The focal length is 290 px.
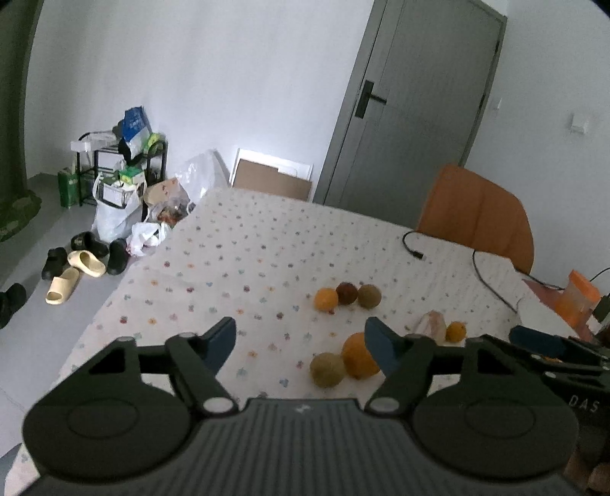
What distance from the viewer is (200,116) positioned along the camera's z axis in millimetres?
1527

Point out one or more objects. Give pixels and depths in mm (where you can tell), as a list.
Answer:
- orange chair (476,214): 765 mm
- orange-lidded jar (579,298)
- dark red fruit (347,293): 302 mm
- brownish-green fruit (368,296): 309 mm
- small orange (455,331): 291 mm
- dotted tablecloth (236,267): 314 mm

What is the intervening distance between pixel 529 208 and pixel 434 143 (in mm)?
780

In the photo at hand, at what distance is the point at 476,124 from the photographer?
1.474m

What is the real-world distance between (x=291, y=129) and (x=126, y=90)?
1.177m

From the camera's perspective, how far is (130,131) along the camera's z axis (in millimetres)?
1332

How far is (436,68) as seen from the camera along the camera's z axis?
1330mm

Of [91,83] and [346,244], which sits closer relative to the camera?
[346,244]

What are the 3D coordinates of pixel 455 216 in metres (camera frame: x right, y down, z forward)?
(0.437, -0.113, 0.729)

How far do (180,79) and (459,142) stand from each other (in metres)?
1.828

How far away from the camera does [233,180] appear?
1.680 meters

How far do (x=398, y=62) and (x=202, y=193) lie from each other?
54.73 inches

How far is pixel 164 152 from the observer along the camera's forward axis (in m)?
1.599

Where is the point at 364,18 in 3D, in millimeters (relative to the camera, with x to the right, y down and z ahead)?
(360, -1385, 1207)

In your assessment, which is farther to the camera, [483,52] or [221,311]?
[483,52]

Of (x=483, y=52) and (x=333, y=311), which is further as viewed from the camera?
(x=483, y=52)

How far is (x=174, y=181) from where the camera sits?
162.5 centimetres

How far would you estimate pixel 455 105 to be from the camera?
56.69 inches
